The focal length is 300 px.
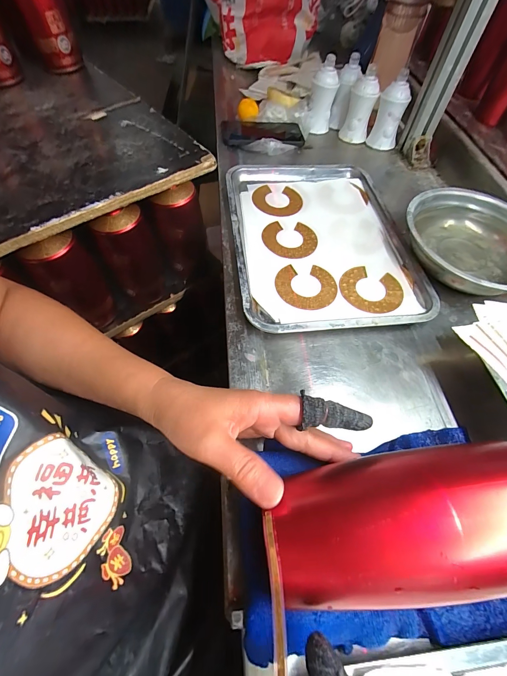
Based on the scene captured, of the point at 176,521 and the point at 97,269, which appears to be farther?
the point at 97,269

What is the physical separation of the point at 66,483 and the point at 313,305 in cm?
31.3

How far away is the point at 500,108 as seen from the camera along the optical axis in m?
0.630

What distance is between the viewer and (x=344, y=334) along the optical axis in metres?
0.376

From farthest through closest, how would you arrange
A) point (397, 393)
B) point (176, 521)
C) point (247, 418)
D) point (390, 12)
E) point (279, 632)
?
point (390, 12) → point (397, 393) → point (176, 521) → point (247, 418) → point (279, 632)

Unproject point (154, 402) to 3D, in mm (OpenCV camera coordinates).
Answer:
(-75, 49, 226)

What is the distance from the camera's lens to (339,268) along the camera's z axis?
1.397 ft

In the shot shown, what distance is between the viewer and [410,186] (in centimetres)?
58.3

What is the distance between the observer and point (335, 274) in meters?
0.421

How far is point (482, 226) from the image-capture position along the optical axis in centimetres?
45.8

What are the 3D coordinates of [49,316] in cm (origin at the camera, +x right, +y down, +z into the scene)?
(-19.5, -2.0, 28.3)

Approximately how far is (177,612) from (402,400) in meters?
0.317

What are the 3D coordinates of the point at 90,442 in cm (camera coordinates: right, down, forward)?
(-13.6, 8.7, 24.6)

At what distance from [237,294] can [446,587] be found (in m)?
0.322

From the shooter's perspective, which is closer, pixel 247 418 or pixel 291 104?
pixel 247 418

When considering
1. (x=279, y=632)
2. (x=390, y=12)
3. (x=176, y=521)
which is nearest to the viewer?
(x=279, y=632)

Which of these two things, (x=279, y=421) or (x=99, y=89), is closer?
(x=279, y=421)

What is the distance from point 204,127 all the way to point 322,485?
119.4 centimetres

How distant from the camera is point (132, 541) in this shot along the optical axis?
23.4 centimetres

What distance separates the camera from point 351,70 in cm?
60.0

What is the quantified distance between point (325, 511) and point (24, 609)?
0.583 feet

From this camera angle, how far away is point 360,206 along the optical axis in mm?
502

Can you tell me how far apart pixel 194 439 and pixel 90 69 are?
762 millimetres
